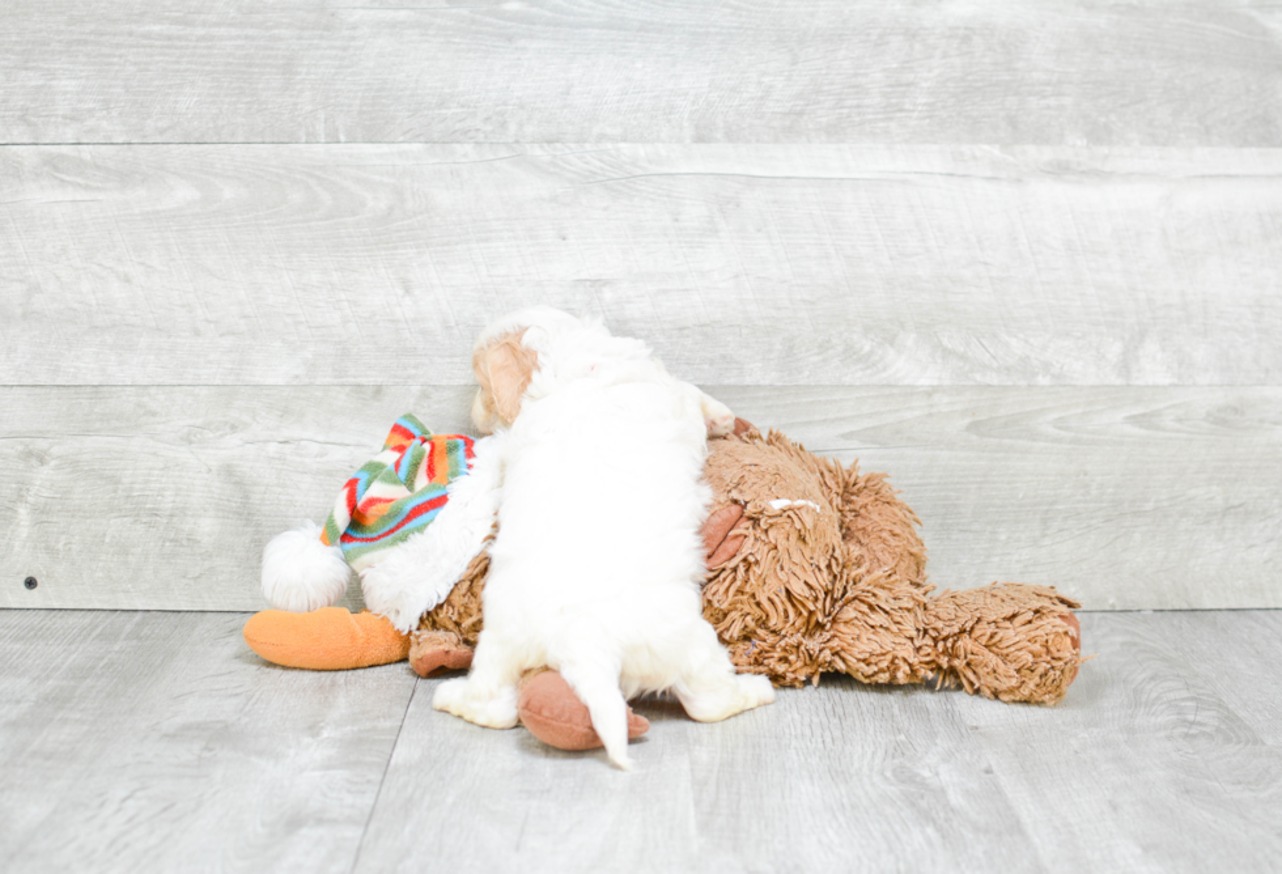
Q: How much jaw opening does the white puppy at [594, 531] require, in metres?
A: 0.110
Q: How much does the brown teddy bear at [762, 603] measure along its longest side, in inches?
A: 17.6
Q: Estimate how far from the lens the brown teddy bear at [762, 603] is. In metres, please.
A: 0.802
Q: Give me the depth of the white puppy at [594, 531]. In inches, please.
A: 30.0
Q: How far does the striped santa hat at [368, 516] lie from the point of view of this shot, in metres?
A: 0.829
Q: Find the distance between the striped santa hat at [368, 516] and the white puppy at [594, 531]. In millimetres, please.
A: 143
